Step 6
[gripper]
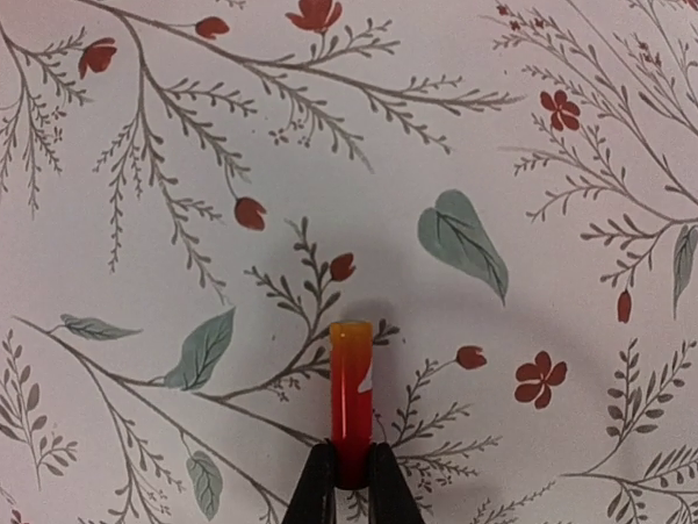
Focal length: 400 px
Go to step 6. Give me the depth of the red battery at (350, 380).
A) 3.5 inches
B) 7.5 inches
A)
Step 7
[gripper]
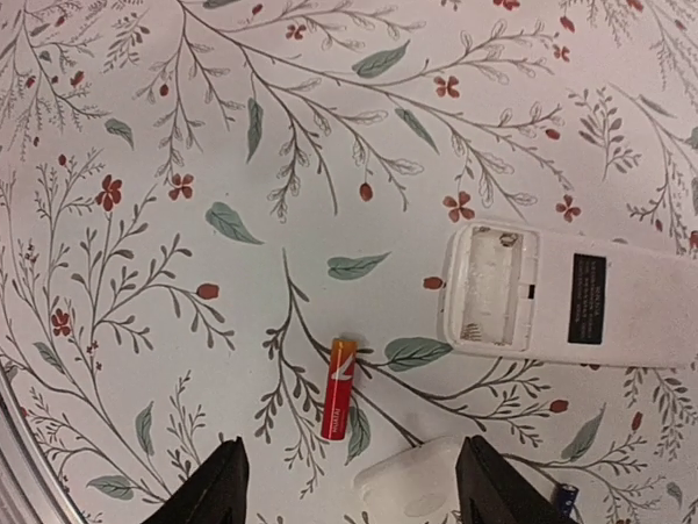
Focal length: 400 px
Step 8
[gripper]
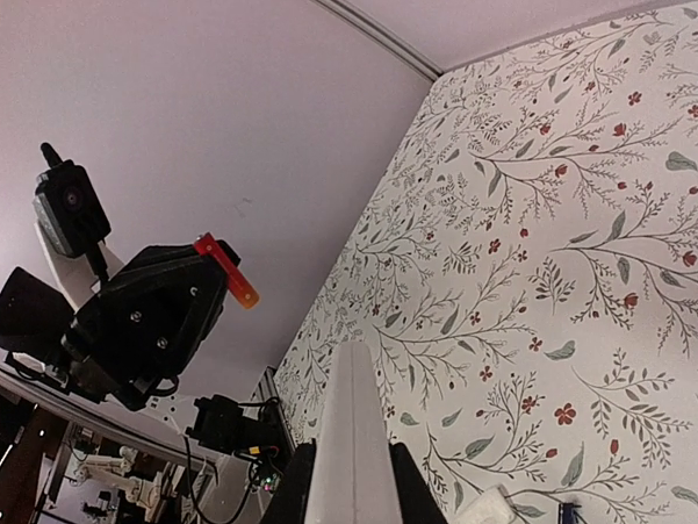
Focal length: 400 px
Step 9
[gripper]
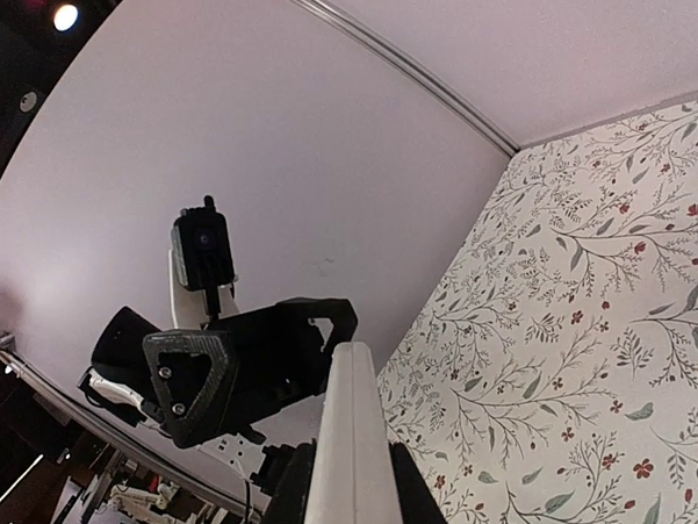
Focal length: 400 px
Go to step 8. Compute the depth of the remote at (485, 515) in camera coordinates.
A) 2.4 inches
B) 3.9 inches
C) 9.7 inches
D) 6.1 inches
C)
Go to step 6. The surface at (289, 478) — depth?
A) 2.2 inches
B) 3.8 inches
B)
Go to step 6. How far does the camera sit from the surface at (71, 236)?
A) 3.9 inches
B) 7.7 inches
A)
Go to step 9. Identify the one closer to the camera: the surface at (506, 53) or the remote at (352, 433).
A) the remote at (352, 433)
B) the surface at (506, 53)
A)
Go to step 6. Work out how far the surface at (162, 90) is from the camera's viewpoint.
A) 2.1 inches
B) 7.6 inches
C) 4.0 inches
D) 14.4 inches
C)
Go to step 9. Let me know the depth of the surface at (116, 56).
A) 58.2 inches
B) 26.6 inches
B)
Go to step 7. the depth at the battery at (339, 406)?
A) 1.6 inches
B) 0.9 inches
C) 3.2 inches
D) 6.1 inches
D)
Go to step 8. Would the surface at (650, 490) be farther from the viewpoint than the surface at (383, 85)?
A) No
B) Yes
A)
